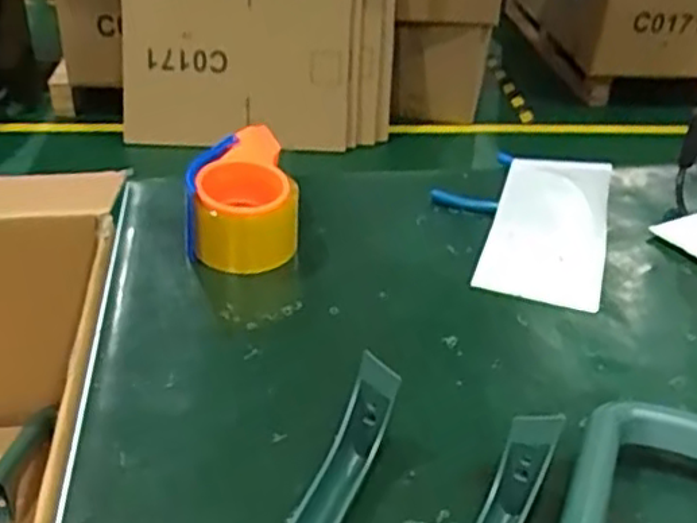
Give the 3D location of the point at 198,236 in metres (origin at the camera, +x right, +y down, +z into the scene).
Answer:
(-0.129, -0.021, 0.671)

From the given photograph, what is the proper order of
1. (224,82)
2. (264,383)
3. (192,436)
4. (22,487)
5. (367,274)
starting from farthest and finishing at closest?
(224,82), (22,487), (367,274), (264,383), (192,436)

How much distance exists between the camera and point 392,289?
66.3 centimetres

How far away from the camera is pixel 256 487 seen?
47.0 centimetres

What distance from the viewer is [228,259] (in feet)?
2.228

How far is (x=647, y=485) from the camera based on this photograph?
491mm

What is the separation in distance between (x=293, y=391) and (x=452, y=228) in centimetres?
26.7

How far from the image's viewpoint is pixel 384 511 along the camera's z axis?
0.466m

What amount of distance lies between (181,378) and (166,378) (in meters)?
0.011

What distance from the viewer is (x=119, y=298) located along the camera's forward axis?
0.634m

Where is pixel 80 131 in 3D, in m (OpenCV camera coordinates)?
(-0.850, -0.410, 2.477)

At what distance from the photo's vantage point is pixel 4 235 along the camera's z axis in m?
0.734

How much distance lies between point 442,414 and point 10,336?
0.484 m

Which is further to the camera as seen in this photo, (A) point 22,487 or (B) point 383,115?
(B) point 383,115

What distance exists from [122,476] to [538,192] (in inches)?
19.15

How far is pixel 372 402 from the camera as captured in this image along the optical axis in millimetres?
494

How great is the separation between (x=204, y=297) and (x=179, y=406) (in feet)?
0.470

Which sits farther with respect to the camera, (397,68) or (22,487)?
(397,68)

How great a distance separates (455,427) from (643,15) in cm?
249.0

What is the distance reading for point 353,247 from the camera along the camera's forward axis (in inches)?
28.30

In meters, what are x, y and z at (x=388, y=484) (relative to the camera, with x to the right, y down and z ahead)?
(0.025, 0.139, 0.484)

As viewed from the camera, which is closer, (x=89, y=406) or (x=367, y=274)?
(x=89, y=406)

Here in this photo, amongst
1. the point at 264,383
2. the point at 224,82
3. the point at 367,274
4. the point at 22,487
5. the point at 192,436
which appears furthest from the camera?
the point at 224,82
